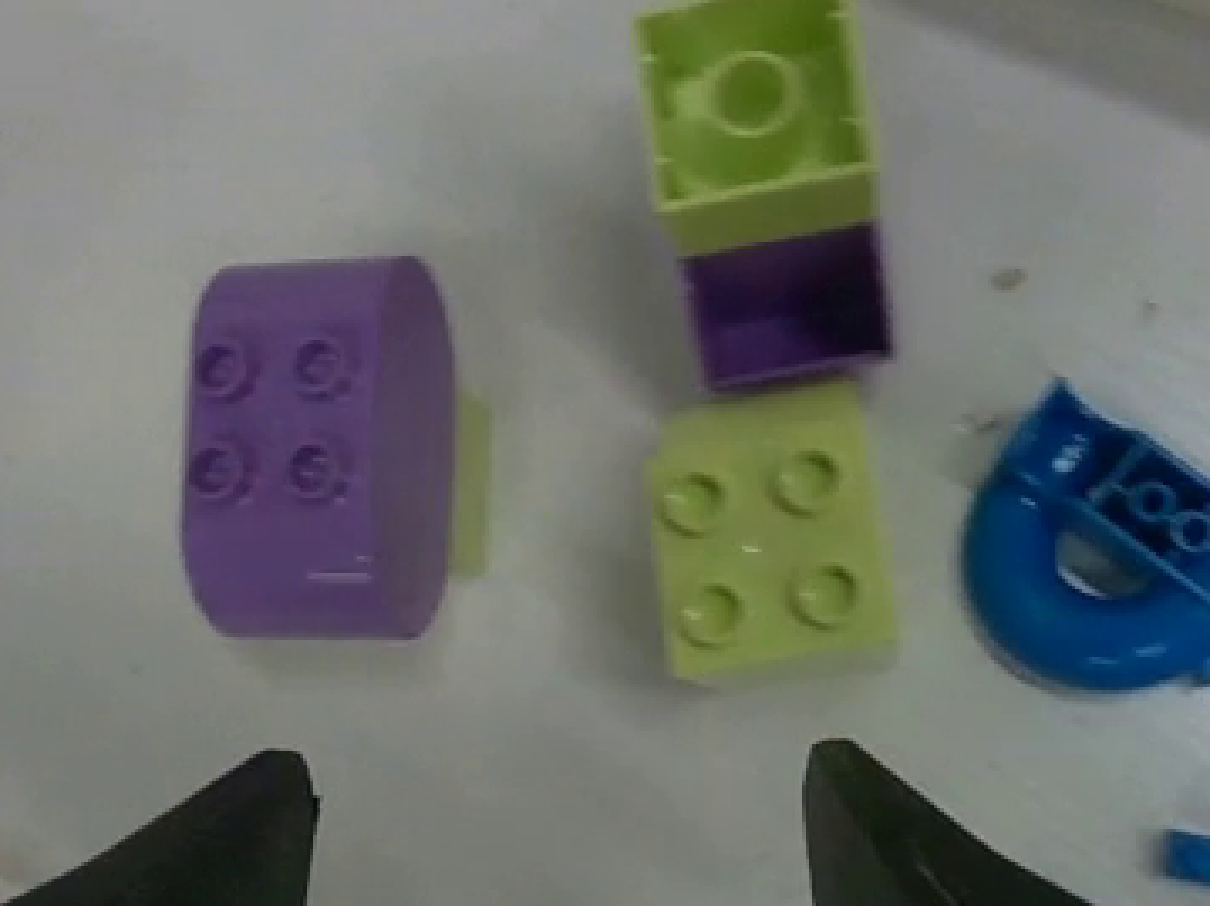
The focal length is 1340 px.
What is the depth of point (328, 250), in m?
0.27
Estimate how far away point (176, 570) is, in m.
0.27
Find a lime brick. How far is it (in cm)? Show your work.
Location: (766, 516)
Endpoints: (656, 552), (879, 513)
Span in pixels = √((879 - 656)² + (552 - 513)²) = 226 px
Actual span ≈ 3.1 cm
Distance = focal length × actual span / span in pixels = 1340 × 3.1 / 226 = 18.4 cm
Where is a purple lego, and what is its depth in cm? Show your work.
Location: (321, 358)
Endpoints: (318, 264), (318, 634)
Span in pixels = 634 - 264 = 370 px
Actual span ≈ 5.8 cm
Distance = focal length × actual span / span in pixels = 1340 × 5.8 / 370 = 21.0 cm
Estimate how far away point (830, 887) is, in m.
0.14
